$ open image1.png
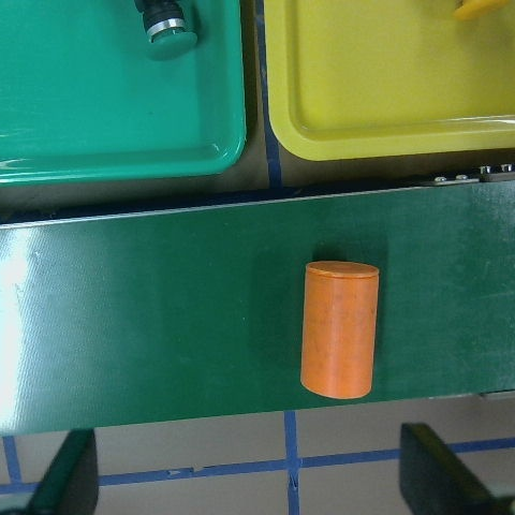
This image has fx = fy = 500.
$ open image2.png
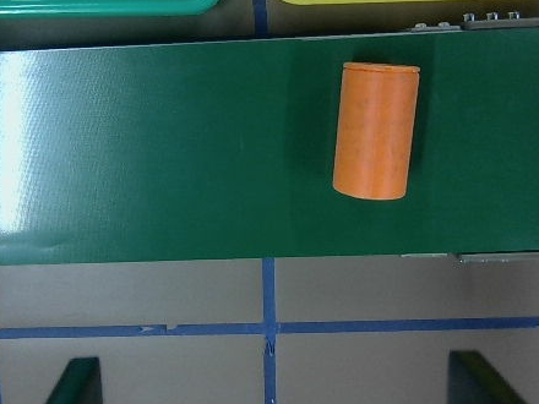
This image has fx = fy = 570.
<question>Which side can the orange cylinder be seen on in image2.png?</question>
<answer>right</answer>
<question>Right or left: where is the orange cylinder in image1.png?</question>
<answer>right</answer>
